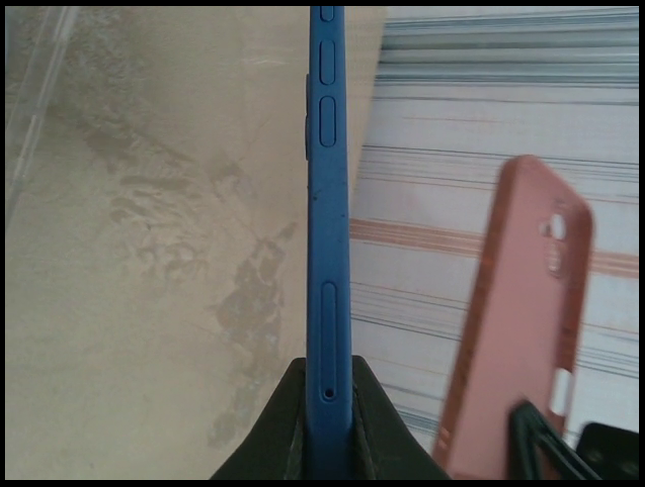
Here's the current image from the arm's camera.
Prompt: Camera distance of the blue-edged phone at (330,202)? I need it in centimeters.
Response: 7.6 centimeters

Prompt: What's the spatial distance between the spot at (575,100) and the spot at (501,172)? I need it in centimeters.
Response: 40.8 centimeters

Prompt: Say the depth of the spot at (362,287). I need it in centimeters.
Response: 52.9 centimeters

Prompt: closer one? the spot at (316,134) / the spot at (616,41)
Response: the spot at (316,134)

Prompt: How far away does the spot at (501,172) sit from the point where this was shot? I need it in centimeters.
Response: 17.6 centimeters

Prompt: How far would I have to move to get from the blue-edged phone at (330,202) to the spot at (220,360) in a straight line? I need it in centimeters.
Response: 20.6 centimeters

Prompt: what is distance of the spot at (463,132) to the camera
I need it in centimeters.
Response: 51.7 centimeters

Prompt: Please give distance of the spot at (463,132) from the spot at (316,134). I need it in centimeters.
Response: 49.3 centimeters

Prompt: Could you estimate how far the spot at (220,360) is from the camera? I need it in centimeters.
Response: 25.2 centimeters

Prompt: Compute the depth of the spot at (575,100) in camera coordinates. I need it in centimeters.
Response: 48.0 centimeters

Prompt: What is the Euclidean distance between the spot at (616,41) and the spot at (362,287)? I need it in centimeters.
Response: 41.8 centimeters

